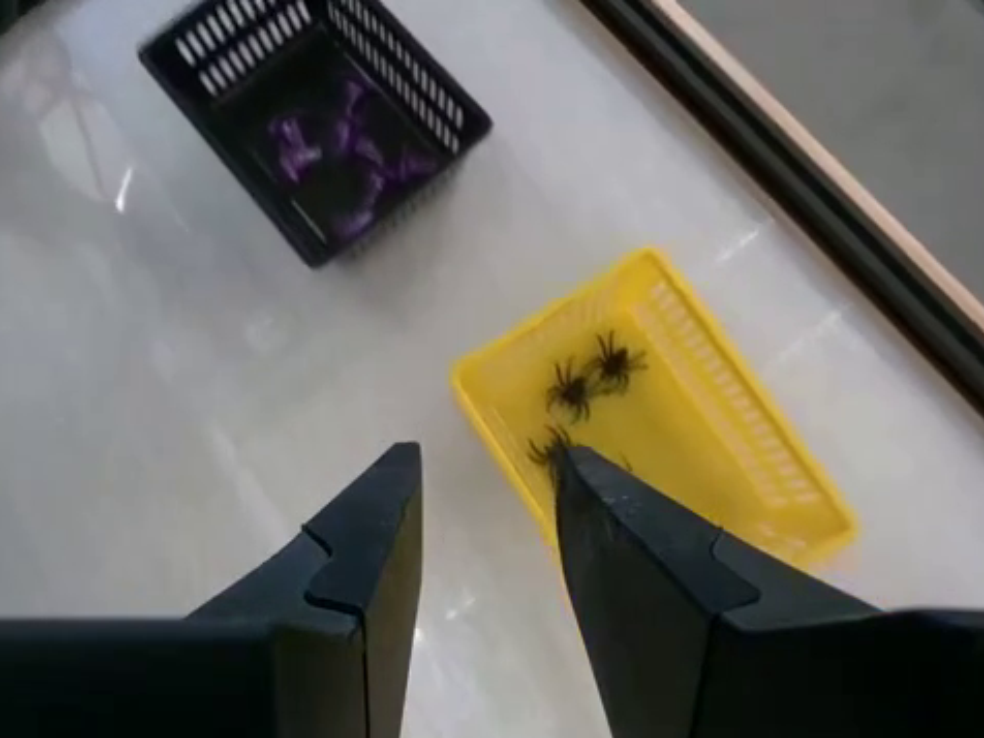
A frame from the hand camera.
sideways move to the yellow basket near 689,426 (m; positive means left) = -0.12
planar fingertip move to the black basket near 335,116 (m; count left and up as positive) = (0.07, 0.06)
forward gap from the gripper tips along the approach axis to the black basket near 335,116 (m) = 0.31
